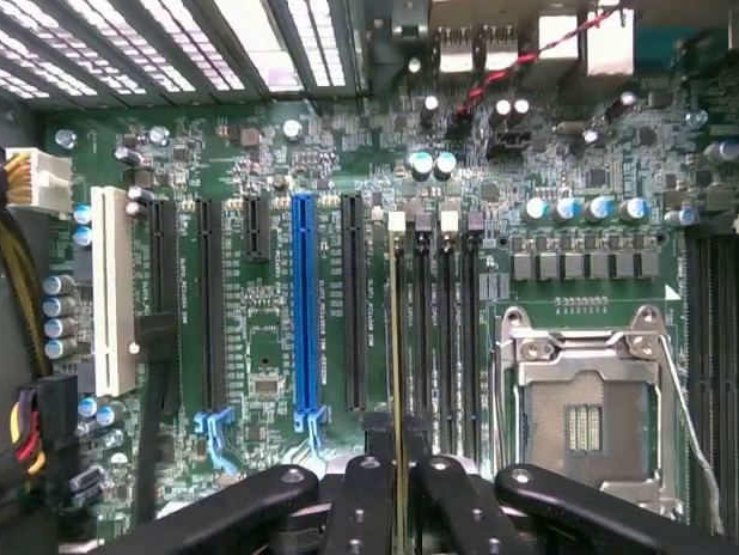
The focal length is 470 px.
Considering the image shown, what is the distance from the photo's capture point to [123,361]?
196 mm

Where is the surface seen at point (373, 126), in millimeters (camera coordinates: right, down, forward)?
(2, -65, 203)

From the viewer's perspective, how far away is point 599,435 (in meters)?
0.195

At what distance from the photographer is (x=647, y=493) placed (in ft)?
0.633

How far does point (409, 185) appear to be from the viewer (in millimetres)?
201

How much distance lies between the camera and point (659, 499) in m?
0.193

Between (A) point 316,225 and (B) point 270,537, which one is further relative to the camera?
(A) point 316,225

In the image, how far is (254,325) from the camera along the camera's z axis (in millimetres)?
204

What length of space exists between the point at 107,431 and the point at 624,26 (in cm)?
26.6

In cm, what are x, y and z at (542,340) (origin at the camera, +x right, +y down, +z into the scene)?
(7.2, 2.6, 19.6)

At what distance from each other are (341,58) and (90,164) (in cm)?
12.3

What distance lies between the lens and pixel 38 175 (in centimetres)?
18.6

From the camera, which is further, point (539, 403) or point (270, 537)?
point (539, 403)

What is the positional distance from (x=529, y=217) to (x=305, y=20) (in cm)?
11.4

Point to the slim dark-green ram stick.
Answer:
(396, 349)

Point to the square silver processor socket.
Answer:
(585, 409)

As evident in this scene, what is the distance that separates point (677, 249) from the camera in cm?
19.7

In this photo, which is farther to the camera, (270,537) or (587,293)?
(587,293)

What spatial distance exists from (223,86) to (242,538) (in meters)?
0.167
